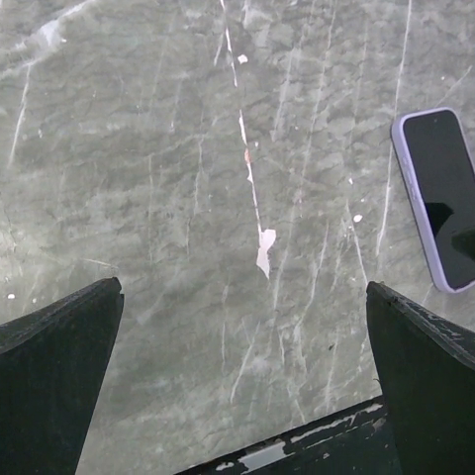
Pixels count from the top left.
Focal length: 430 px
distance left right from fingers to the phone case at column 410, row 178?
right: 127 millimeters
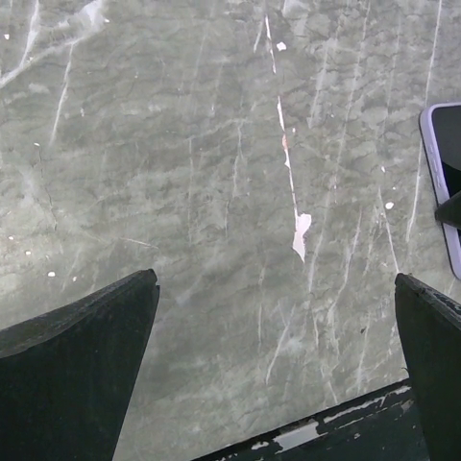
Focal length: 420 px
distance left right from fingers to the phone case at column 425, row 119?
right: 117 millimeters
